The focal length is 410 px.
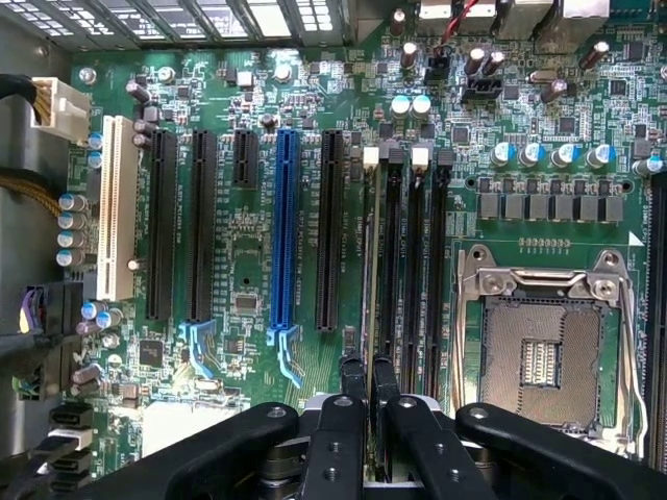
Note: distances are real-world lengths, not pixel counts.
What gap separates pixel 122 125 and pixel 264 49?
0.247 ft

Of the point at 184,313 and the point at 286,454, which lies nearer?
the point at 286,454

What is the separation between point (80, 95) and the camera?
0.642ft

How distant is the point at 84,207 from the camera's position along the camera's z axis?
0.20 metres

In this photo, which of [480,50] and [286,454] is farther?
[480,50]

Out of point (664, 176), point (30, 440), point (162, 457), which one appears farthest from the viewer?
point (30, 440)

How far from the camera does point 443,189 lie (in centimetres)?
18.2

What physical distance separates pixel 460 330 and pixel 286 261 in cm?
8.4

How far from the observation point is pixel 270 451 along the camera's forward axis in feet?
0.32

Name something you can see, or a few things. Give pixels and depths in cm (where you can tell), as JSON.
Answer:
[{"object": "ram", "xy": [374, 259]}, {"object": "empty CPU socket", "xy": [543, 353], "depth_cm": 17.9}]

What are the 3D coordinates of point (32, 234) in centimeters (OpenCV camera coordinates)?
(-14.3, -0.9, 19.3)

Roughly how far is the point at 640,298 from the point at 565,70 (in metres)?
0.10

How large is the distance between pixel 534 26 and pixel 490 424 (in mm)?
162

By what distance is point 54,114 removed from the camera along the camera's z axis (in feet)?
0.59

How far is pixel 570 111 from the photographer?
0.18m

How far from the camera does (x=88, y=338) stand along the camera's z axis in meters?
0.20

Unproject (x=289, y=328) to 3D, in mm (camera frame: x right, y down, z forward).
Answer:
(-20, 33, 186)

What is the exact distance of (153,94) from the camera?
0.20 meters
